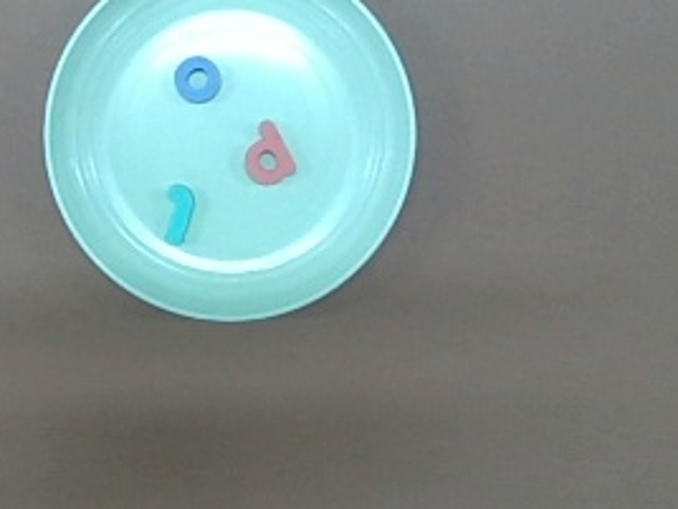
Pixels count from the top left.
Query: Does pixel (x=643, y=178) fall at a range of less than 32 centimetres from the camera?
a: No b: Yes
Result: a
Query: Please report the distance between the lens and pixel (x=185, y=398).
a: 101.7 centimetres b: 56.3 centimetres c: 183.8 centimetres
Result: b
Query: What distance separates pixel (x=550, y=297) from the camera?
a: 112.7 centimetres b: 57.7 centimetres c: 29.6 centimetres d: 219.8 centimetres
Result: b
Query: How much distance separates the camera from pixel (x=11, y=419)?
a: 114.3 centimetres b: 55.3 centimetres
Result: b
Query: What's the range from the camera to pixel (x=3, y=122)?
a: 52.5 centimetres b: 113.0 centimetres
Result: a
Query: Along the viewing direction, how far away is pixel (x=393, y=59)?
a: 51.7 centimetres b: 23.5 centimetres
Result: a
